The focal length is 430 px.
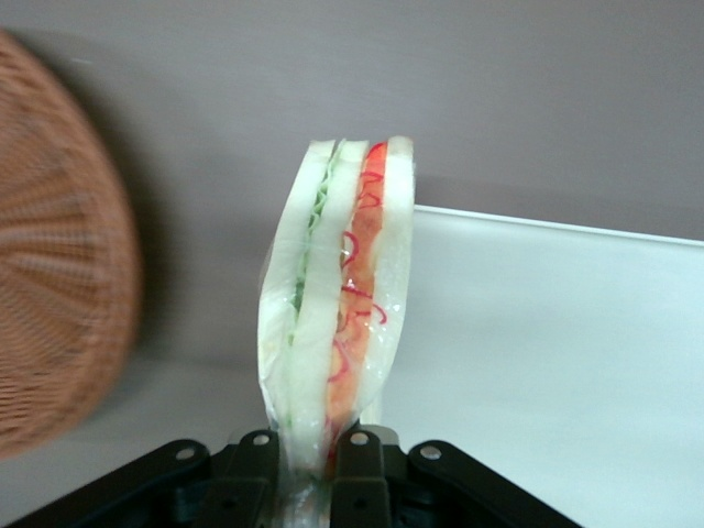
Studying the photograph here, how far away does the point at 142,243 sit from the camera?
30.0 centimetres

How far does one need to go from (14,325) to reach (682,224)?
18.64 inches

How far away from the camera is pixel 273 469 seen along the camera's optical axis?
0.105 meters

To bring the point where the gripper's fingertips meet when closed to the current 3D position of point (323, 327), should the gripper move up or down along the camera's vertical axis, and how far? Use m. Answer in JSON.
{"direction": "up", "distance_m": 0.035}

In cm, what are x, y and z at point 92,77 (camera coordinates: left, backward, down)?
(17.0, -27.5, -12.5)

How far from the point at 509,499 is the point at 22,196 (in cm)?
33.2

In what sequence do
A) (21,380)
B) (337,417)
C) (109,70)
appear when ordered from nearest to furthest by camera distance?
(337,417) → (109,70) → (21,380)

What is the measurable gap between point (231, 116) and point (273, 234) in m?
0.082

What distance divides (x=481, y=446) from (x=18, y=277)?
36.1 cm

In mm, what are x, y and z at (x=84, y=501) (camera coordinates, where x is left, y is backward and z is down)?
(59, -92, 50)

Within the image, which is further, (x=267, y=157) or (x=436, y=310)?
(x=436, y=310)

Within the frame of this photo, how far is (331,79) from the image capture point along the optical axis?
0.273 metres

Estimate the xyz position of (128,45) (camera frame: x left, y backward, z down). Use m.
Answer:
(0.145, -0.270, -0.143)

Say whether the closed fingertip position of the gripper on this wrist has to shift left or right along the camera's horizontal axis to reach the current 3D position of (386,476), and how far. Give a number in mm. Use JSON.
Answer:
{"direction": "right", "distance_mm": 20}

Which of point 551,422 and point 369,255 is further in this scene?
point 551,422

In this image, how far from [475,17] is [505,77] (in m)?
0.041

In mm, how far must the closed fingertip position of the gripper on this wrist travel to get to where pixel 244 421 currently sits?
197

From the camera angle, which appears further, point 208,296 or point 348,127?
point 208,296

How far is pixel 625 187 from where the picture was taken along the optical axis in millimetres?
282

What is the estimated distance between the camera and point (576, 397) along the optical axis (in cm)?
31.9

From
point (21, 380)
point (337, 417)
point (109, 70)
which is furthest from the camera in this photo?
point (21, 380)

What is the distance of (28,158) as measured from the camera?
0.900ft

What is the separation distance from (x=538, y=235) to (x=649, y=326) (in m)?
0.108

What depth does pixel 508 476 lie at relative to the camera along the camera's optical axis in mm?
337

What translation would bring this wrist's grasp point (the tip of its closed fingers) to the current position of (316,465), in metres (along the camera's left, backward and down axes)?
(-0.001, 0.045, 0.002)

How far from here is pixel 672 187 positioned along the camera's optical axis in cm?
28.1

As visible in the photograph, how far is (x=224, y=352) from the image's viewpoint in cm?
31.9
